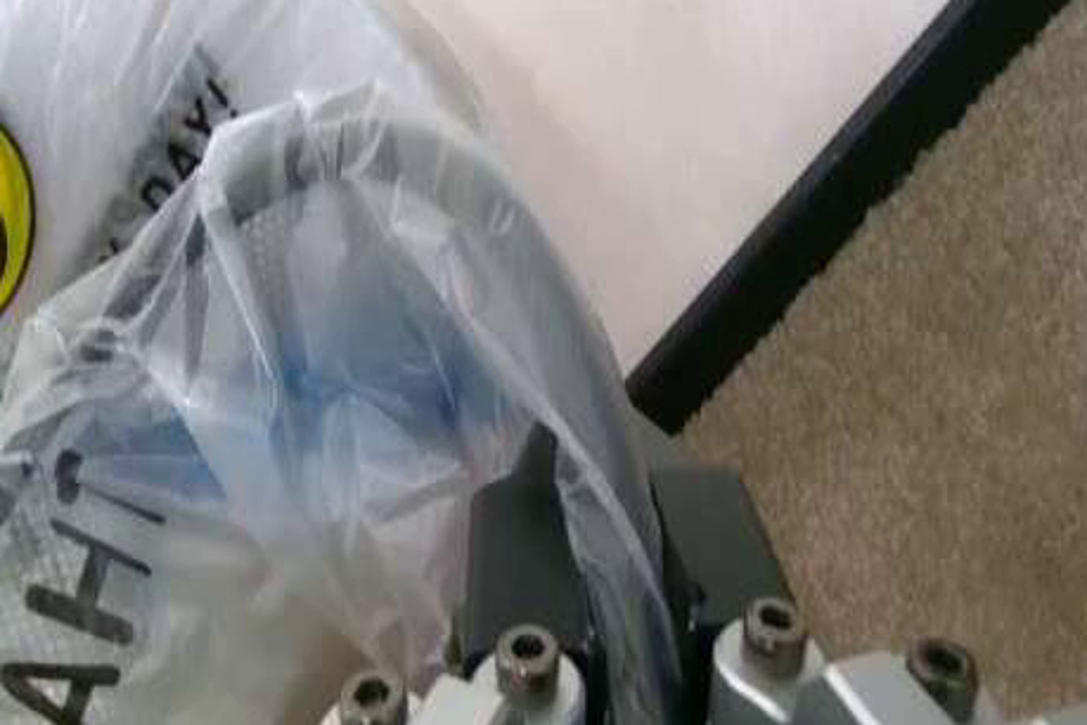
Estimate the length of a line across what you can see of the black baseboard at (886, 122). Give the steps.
True size ≈ 4.1 cm
Opposite edges: (865, 102), (919, 152)
Size in the image = √((919 - 865)² + (152 - 102)²) = 74 px
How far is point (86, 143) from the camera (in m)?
0.28
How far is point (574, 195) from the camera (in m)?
0.38
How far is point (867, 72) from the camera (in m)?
0.39
